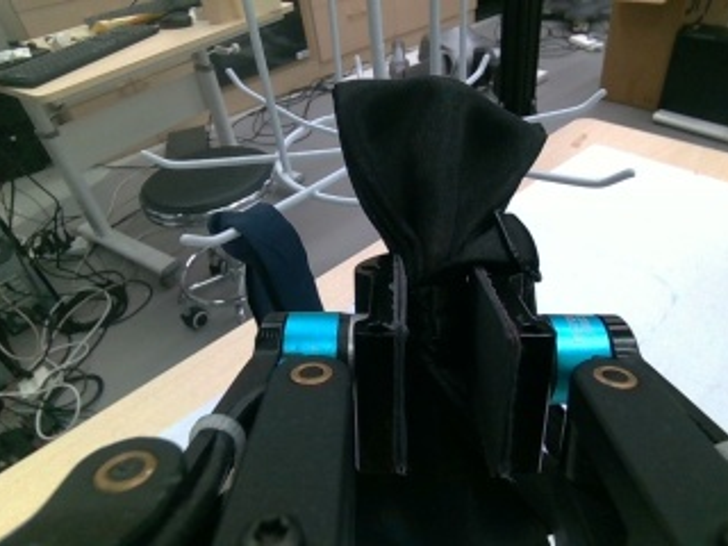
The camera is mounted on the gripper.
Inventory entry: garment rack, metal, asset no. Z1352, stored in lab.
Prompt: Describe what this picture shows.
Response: A black gripper with bright blue parts holds a piece of black fabric in front of a pale rack with a dark blue cloth draped on it, in a room with desks, a stool and tangled cables.

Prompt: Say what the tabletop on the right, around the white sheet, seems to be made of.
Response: It seems to be made of light-coloured wood or a wood-look board.

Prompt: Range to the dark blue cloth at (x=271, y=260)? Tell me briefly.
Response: Depth: 0.18 metres.

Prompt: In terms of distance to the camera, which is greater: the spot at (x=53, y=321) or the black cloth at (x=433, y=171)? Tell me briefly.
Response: The spot at (x=53, y=321) is farther.

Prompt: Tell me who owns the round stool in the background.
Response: I can't tell who owns the stool from this photo.

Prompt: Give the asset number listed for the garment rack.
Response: Z1352

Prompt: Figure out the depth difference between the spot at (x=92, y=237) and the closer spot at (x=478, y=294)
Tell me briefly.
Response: by 1.66 metres

